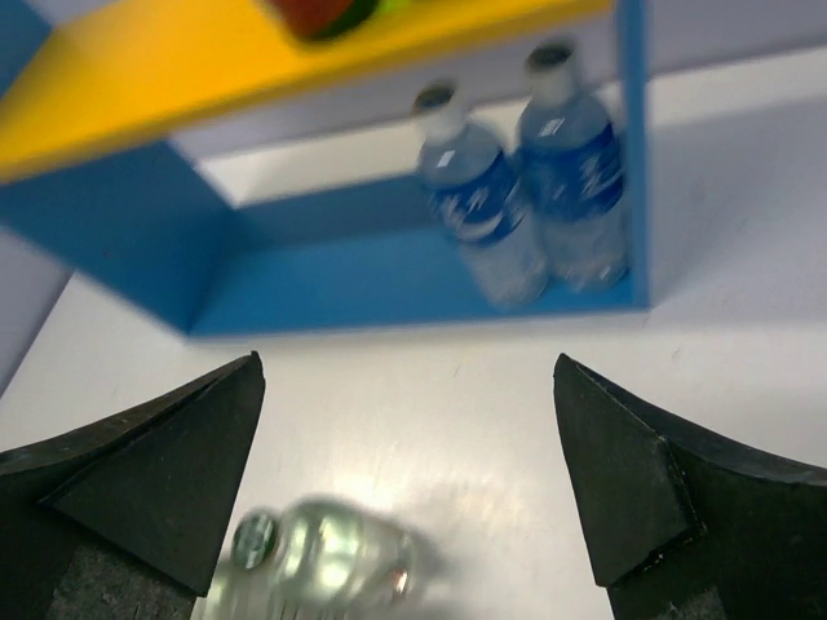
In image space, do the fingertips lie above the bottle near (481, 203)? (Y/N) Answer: N.
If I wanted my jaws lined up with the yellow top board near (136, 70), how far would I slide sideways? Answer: 19.7 cm left, roughly.
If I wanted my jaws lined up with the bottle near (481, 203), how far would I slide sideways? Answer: 4.1 cm right, roughly.
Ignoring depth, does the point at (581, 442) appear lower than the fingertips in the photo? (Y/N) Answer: Y.
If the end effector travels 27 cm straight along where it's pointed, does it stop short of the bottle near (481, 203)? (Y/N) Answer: N
